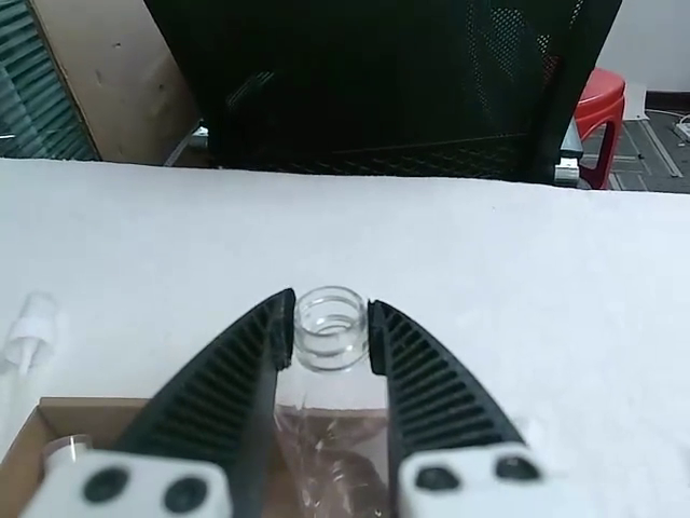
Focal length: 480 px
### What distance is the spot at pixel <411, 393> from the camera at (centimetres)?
10.2 centimetres

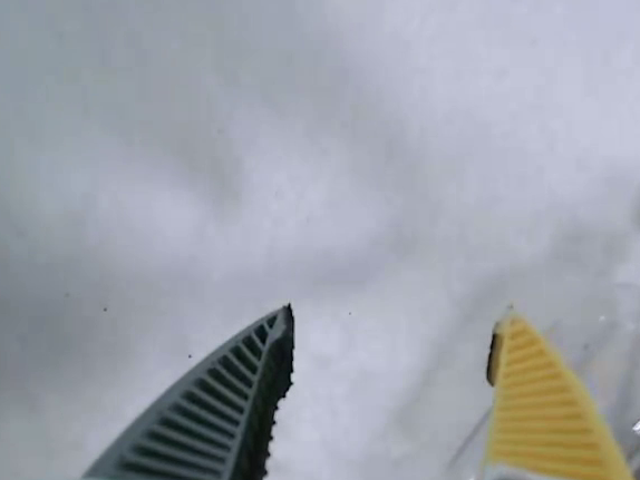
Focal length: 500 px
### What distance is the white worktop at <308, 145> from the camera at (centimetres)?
13.8 centimetres

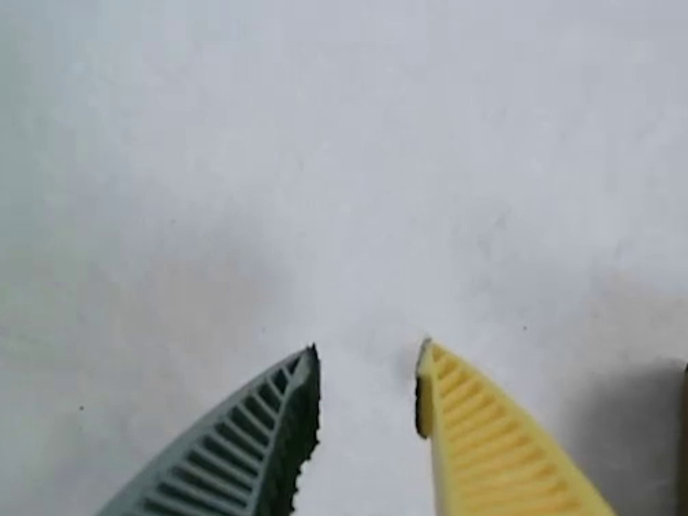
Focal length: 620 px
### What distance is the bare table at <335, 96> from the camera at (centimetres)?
21.0 centimetres

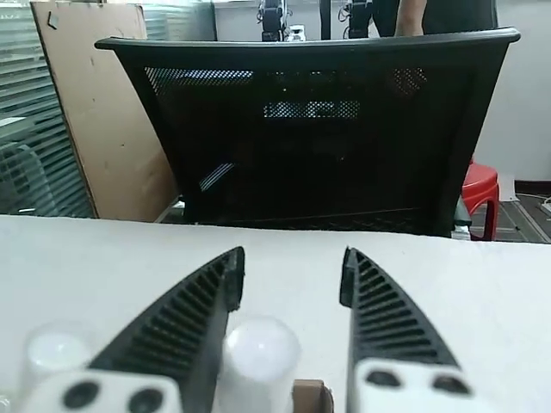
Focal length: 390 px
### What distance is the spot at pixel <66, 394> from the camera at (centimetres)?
7.1 centimetres

